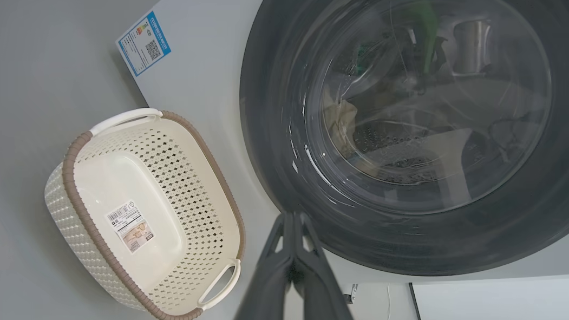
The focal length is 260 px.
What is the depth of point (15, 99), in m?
0.370
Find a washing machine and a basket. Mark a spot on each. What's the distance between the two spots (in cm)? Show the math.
Washing machine: at (420, 115), depth ≈ 37.2 cm
Basket: at (141, 205), depth ≈ 49.2 cm
Offset in the image plane ≈ 48.5 cm
Depth offset = 49.2 - 37.2 = 12.0 cm
Distance = √(offset in the image plane² + depth offset²) = √(48.5² + 12.0²) = 50.0 cm
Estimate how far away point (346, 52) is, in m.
0.372
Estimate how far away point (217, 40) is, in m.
0.412
